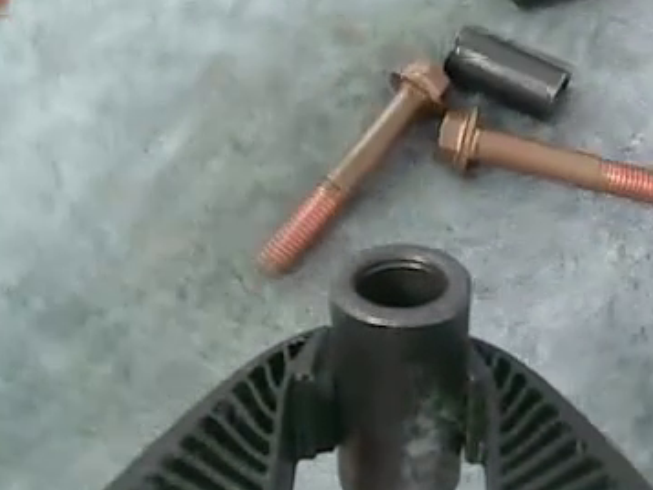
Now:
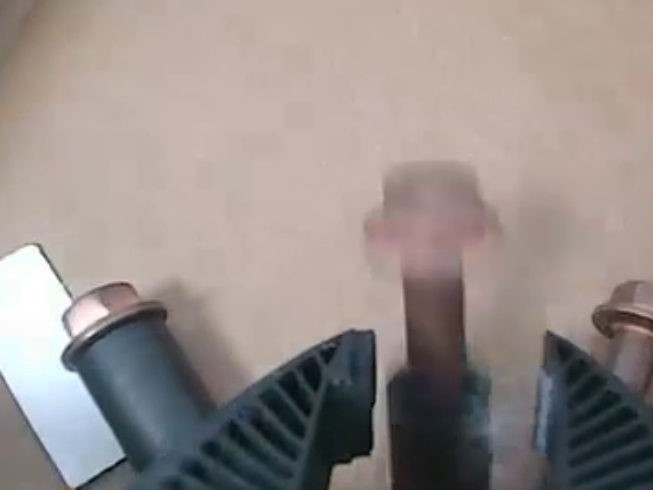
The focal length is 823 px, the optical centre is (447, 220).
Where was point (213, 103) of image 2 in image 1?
out of view
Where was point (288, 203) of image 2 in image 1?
out of view
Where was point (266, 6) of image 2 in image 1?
out of view
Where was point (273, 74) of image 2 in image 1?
out of view
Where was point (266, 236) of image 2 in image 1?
out of view
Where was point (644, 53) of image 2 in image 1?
out of view
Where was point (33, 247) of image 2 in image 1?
out of view
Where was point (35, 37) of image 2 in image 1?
out of view
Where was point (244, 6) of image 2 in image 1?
out of view
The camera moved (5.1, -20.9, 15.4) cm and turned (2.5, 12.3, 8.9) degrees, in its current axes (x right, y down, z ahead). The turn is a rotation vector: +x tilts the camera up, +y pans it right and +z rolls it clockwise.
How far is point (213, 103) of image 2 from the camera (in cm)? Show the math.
In image 1: out of view, so can't triangulate
Depth by eye ~ 19.7 cm
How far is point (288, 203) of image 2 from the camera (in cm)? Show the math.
In image 1: out of view, so can't triangulate
Depth by eye ~ 18.9 cm
